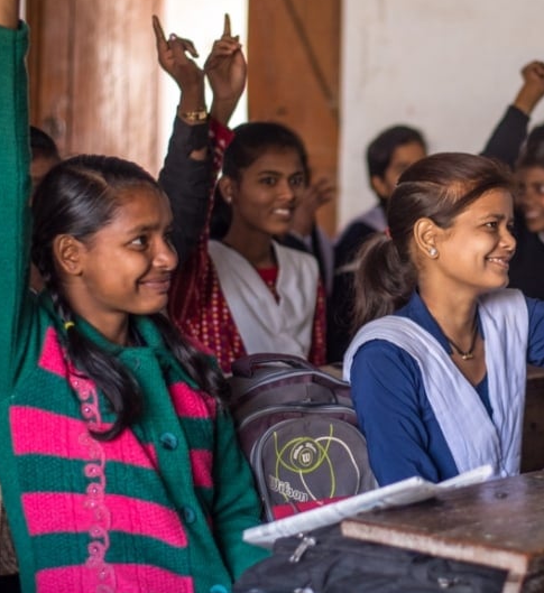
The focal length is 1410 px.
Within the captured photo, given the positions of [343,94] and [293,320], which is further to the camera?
[343,94]

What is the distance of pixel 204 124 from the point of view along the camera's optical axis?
3239mm

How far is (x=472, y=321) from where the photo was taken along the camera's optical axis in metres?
2.98

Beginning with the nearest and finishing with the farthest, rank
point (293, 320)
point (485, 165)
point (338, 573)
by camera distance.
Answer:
point (338, 573) → point (485, 165) → point (293, 320)

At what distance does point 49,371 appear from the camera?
2319 mm

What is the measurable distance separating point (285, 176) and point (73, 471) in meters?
2.11

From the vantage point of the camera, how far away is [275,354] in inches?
118

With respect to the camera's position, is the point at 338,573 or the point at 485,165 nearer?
the point at 338,573

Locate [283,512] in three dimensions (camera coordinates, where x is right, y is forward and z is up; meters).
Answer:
(0.02, 2.66, -0.41)

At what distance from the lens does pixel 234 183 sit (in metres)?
4.28

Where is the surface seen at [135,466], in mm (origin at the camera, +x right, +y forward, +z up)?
(-228, 2349, -284)

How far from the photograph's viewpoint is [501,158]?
188 inches

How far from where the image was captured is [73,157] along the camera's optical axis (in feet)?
8.49

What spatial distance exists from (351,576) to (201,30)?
17.4 ft

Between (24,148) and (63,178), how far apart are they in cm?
31

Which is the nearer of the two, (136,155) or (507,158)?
(507,158)

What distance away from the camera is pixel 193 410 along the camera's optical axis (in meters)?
2.51

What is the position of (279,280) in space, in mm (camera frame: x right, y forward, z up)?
(23, 4063, 45)

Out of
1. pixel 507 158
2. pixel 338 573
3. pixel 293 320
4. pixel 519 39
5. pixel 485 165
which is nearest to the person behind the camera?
pixel 338 573

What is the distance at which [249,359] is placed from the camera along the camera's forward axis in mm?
2950

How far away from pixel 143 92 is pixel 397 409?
4.34m

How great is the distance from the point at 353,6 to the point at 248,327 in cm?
327

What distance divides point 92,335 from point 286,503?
528 millimetres
